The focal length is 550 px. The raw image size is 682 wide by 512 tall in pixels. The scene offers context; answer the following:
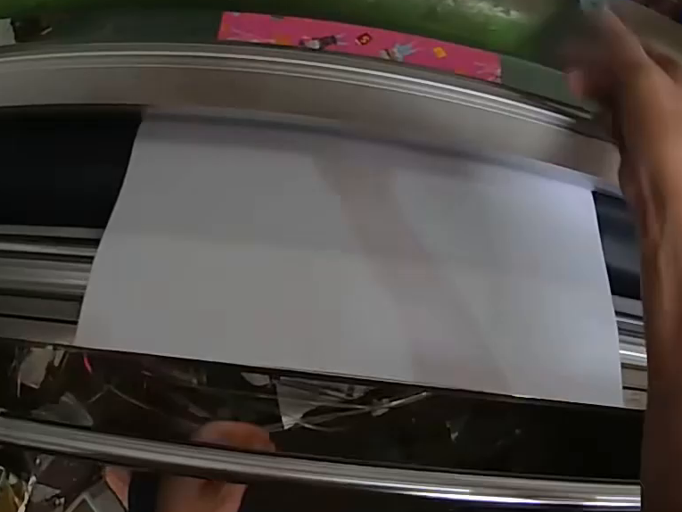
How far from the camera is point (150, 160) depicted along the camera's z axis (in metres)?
0.49

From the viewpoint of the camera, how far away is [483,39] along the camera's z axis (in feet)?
1.09

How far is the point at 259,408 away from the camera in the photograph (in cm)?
98.8

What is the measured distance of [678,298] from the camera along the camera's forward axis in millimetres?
235

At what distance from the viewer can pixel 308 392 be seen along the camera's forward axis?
1030 mm

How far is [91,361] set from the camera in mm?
992
